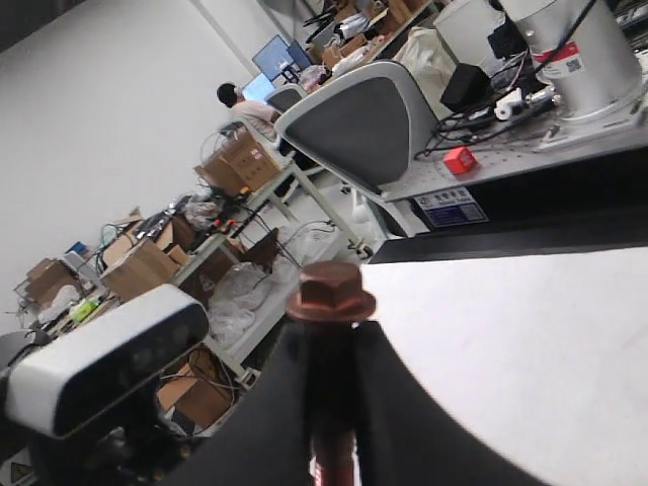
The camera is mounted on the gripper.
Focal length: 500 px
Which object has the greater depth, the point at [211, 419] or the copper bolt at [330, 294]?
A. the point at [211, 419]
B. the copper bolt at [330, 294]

A

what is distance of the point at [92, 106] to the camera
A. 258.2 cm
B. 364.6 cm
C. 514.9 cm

B

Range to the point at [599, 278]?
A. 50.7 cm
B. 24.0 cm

A

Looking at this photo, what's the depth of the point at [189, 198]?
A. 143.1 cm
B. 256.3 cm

B

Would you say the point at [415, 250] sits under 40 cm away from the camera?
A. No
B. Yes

A

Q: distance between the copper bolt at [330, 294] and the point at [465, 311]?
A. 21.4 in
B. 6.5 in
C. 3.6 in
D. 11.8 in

A

